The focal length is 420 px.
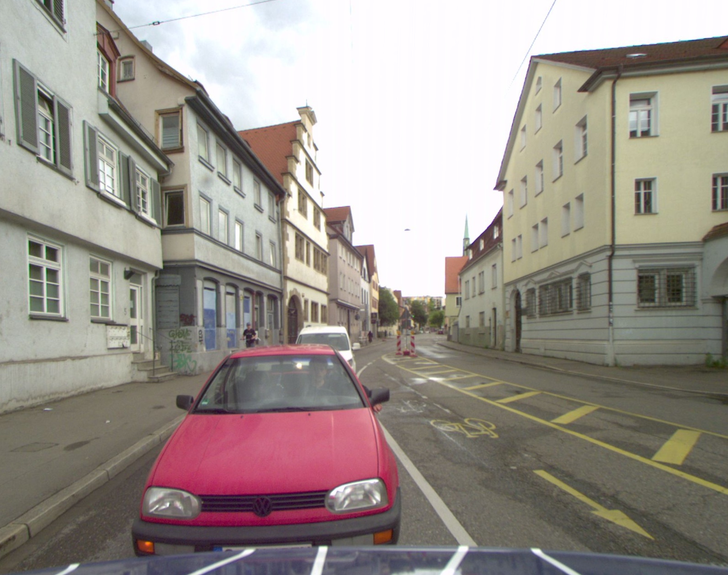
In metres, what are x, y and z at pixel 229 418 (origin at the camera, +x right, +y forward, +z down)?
(-1.40, 4.03, 1.35)

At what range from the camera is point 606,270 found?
55.3 feet

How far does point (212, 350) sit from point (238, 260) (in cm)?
452

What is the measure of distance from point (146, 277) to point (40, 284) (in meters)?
4.68

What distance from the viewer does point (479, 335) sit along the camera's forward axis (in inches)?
1395

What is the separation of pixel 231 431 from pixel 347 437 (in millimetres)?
856

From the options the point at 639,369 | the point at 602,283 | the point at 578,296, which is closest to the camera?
the point at 639,369

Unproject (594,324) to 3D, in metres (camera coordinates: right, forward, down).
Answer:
(9.04, 17.51, 1.59)

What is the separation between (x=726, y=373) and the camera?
14.4 metres

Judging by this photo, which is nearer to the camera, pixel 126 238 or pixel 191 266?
pixel 126 238

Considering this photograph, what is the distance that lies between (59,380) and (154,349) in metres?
4.70

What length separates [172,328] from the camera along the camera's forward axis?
13.7m

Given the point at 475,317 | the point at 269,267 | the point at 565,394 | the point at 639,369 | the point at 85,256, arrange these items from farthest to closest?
1. the point at 475,317
2. the point at 269,267
3. the point at 639,369
4. the point at 565,394
5. the point at 85,256

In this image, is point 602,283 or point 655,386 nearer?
point 655,386

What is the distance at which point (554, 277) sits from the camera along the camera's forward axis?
21.1 metres

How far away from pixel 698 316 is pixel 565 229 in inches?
241

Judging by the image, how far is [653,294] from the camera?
1730cm

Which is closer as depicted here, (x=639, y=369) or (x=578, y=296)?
(x=639, y=369)

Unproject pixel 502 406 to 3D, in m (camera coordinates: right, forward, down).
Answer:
(2.89, 8.88, 2.55)

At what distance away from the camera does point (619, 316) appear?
54.3 feet

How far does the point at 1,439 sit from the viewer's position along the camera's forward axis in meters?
5.48

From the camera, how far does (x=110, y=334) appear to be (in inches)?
402

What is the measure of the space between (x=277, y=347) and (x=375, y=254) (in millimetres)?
41535
